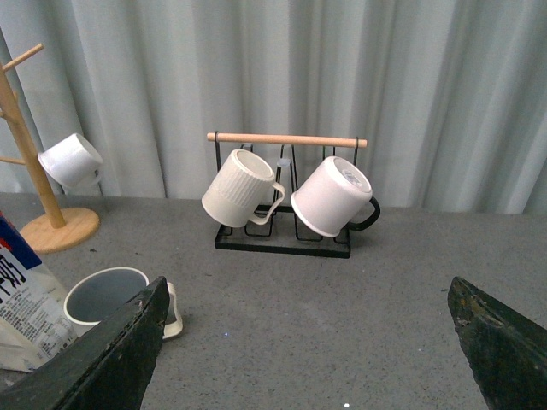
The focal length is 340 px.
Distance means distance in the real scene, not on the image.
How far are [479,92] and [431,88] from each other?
3.67 inches

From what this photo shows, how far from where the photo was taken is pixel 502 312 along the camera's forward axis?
0.081 m

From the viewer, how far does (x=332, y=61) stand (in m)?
0.597

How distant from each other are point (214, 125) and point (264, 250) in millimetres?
249

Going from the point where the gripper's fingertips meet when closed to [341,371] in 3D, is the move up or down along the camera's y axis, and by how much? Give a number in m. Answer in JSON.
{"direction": "down", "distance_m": 0.160}

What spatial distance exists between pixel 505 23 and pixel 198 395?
2.232 feet

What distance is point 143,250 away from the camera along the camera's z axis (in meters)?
0.568

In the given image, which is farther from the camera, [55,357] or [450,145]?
[450,145]

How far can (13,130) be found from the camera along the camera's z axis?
1.642 feet

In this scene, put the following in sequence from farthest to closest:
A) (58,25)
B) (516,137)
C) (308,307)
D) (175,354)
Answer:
1. (516,137)
2. (58,25)
3. (308,307)
4. (175,354)

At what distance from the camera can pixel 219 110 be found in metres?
0.616

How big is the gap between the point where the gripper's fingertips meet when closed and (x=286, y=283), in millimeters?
410

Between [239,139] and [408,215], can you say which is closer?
[239,139]

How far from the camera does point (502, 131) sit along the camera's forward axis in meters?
0.614

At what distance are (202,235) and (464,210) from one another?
526 millimetres

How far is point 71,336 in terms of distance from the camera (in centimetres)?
35.9

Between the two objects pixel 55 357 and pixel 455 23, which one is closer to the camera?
pixel 55 357

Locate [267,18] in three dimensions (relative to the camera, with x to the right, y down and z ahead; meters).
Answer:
(-0.010, -0.308, 0.545)

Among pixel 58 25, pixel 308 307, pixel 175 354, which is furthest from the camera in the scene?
pixel 58 25

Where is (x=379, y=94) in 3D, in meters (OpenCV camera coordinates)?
(0.196, -0.213, 0.627)

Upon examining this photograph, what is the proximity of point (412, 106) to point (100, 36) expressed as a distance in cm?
54.0

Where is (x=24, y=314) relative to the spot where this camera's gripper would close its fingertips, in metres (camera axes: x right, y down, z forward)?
(-0.237, 0.074, 0.208)

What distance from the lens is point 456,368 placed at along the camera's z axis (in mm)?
383

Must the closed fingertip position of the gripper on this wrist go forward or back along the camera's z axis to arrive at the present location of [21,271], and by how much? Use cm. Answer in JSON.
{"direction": "forward", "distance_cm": 20.6}

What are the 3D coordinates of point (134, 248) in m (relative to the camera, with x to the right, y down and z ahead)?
(-0.235, 0.067, 0.572)

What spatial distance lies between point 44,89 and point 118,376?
2.282 ft

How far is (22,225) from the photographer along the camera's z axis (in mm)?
630
